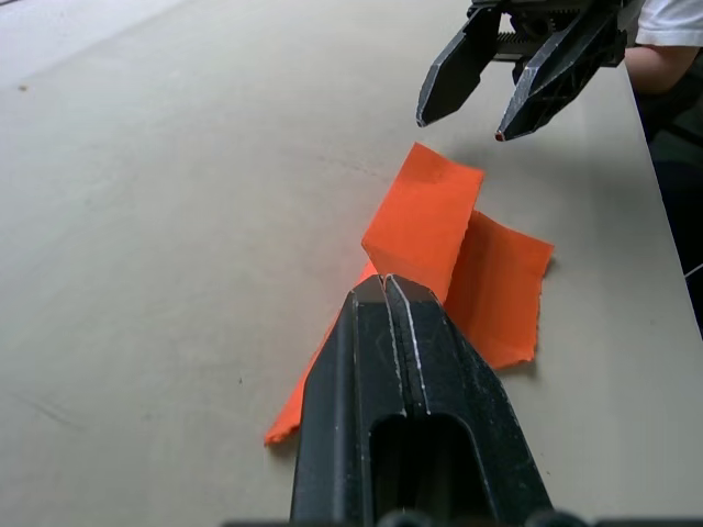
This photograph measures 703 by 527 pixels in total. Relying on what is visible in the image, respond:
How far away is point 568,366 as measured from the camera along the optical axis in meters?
0.170

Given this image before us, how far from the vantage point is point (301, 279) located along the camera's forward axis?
0.555 ft

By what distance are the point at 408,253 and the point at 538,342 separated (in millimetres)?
65

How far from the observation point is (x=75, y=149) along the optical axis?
0.191 m

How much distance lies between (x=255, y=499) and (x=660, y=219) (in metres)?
0.263

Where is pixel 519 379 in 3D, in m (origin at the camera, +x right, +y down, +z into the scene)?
(0.063, 0.044, 0.162)

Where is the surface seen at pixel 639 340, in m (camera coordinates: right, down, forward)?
(0.125, 0.034, 0.186)

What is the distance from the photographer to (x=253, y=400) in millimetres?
136

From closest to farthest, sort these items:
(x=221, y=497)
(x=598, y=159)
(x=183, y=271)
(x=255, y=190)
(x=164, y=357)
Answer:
(x=221, y=497) < (x=164, y=357) < (x=183, y=271) < (x=255, y=190) < (x=598, y=159)

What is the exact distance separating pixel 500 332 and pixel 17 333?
17.0cm

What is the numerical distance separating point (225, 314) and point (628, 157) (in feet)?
0.940

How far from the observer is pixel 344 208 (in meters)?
0.199

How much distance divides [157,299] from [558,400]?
151 millimetres

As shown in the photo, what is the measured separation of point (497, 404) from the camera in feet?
0.203

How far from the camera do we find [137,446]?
0.121 m

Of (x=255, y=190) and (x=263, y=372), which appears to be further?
(x=255, y=190)

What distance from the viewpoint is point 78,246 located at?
6.30 inches

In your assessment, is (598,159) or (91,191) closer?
(91,191)

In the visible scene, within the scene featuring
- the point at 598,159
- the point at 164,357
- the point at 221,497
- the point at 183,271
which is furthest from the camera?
the point at 598,159

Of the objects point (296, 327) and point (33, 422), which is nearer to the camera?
point (33, 422)

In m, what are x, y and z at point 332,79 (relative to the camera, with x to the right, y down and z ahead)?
(-0.013, -0.117, 0.276)

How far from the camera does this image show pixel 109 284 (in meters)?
0.152

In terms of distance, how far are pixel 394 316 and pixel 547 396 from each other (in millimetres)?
116
